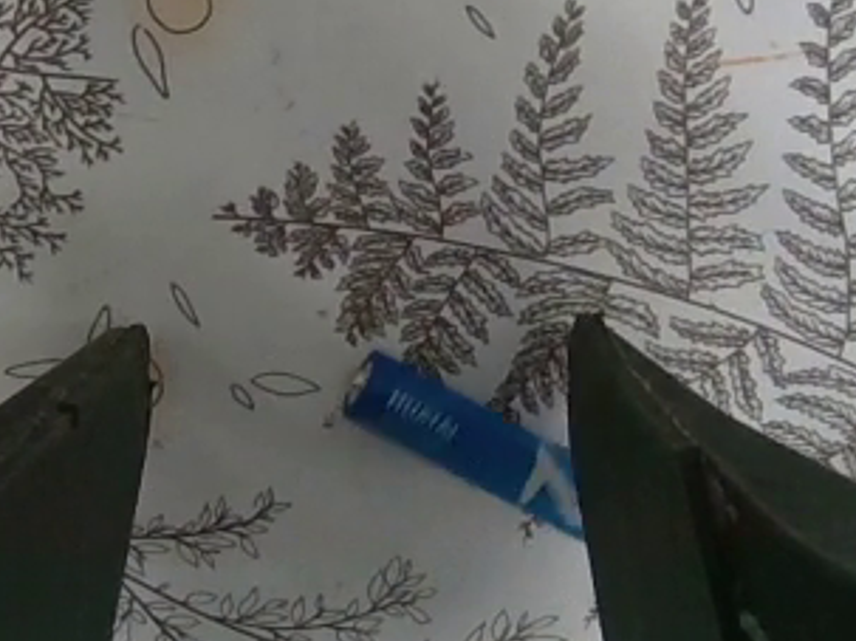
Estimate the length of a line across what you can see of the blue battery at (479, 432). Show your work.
Actual span: about 1.1 cm
Opposite edges: (458, 475), (492, 409)
Span in pixels = sqrt((492 - 458)^2 + (475 - 409)^2) = 74 px
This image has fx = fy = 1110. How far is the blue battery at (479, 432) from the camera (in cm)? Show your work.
Distance = focal length * actual span / span in pixels = 1110 * 1.1 / 74 = 16.5 cm
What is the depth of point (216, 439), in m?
0.157
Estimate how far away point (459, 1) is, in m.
0.143
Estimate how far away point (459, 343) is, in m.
0.155
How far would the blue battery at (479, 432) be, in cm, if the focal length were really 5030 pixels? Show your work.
Distance = focal length * actual span / span in pixels = 5030 * 1.1 / 74 = 74.8 cm
